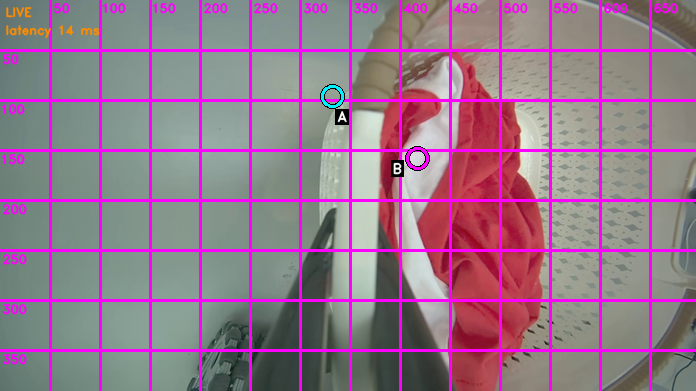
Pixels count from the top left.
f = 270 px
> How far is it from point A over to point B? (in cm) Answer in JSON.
{"result_cm": 25.1}
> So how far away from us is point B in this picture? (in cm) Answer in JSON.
{"result_cm": 14.2}
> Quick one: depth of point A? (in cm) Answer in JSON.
{"result_cm": 35.3}
